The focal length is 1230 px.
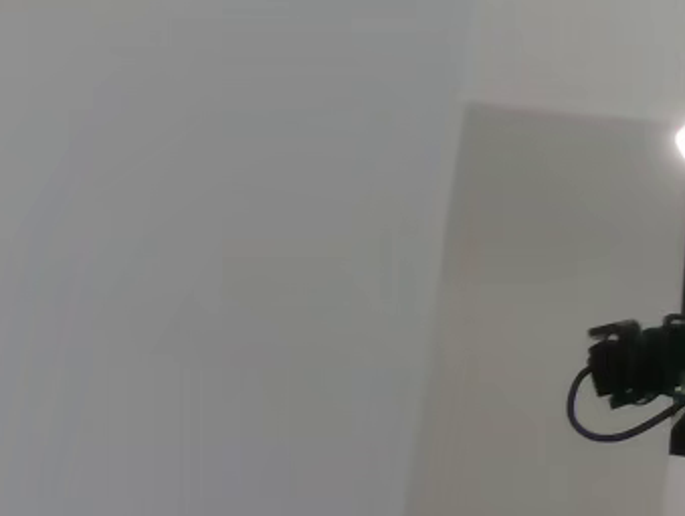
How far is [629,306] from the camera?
191.3cm

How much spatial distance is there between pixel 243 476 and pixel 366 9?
41.7 centimetres

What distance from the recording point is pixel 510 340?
1.87 meters

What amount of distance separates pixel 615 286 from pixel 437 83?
98.8cm

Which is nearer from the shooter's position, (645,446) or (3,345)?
(3,345)

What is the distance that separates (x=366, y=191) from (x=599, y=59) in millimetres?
1291

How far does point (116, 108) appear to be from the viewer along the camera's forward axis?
3.204 ft

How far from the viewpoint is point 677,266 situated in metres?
1.96

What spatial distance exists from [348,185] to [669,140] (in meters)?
1.24

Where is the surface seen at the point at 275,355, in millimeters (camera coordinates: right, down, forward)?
(-49, 72, 904)

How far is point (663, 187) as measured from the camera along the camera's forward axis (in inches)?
80.16

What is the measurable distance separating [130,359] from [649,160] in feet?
4.48

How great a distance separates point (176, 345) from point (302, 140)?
0.658 ft

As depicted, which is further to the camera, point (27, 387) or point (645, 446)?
point (645, 446)

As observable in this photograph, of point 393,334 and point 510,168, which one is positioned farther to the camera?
point 510,168

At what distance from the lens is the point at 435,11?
1.05m

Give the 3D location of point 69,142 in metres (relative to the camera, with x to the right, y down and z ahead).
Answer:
(-0.210, -0.088, 0.958)

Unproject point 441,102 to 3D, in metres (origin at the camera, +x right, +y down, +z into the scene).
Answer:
(0.081, -0.127, 1.017)

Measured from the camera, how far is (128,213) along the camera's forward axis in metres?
0.94

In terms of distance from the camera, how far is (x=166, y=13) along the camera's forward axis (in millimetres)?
1022

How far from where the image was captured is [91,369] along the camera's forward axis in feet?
2.90
